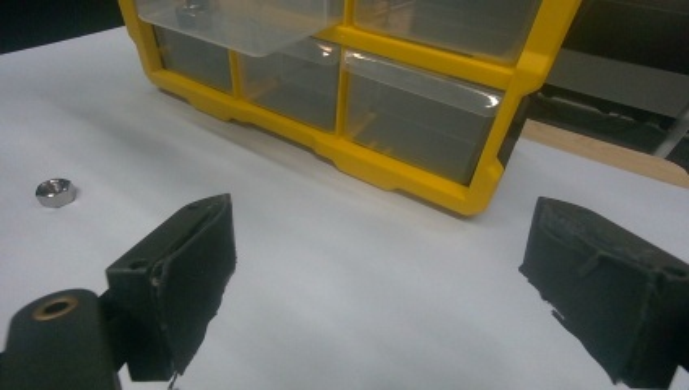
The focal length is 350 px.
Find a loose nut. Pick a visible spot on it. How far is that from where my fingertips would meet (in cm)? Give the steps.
Where the fingertips would meet: at (371, 215), depth ≈ 11.2 cm
Loose nut: at (56, 192), depth ≈ 26.9 cm
Forward = object depth - fingertip depth = 26.9 - 11.2 = 15.7 cm
Right of the fingertips ≈ -23.0 cm
Down from the fingertips ≈ -0.8 cm
Total distance = √(forward² + right² + down²) = √(15.7² + (-23.0)² + (-0.8)²) = 27.9 cm
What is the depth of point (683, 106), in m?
1.36
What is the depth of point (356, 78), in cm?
27.4
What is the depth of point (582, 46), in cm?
140.4
